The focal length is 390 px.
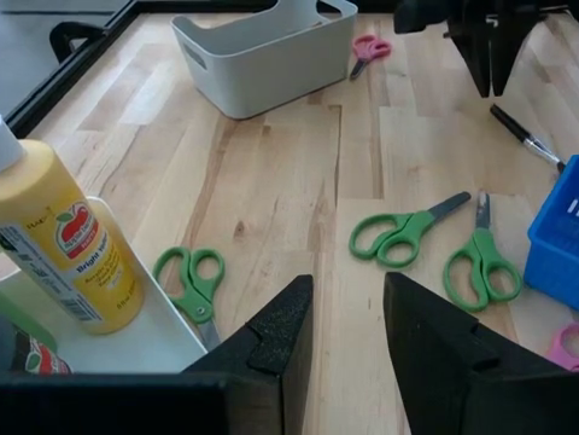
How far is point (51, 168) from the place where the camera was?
7.88 inches

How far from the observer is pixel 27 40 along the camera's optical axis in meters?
2.844

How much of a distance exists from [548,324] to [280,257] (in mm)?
205

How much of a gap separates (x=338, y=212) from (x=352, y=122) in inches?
5.49

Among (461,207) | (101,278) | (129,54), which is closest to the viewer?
(101,278)

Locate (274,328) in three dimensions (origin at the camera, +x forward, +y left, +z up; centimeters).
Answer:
(7.3, 0.3, -2.0)

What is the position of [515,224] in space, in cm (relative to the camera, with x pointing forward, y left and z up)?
(32.7, -19.7, -0.6)

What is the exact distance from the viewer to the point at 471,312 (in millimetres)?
276

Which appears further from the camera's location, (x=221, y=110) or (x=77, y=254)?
(x=221, y=110)

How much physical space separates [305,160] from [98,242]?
223 millimetres

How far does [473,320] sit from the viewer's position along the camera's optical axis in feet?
0.239

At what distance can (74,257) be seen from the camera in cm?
22.6

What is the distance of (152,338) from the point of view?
0.921ft

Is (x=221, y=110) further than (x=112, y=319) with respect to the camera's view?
Yes

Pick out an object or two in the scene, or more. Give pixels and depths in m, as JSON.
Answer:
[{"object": "yellow bottle", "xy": [45, 224], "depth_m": 0.203}]

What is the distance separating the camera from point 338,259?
317mm

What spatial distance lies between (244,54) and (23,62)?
9.531 feet

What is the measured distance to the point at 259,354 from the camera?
0.063 m
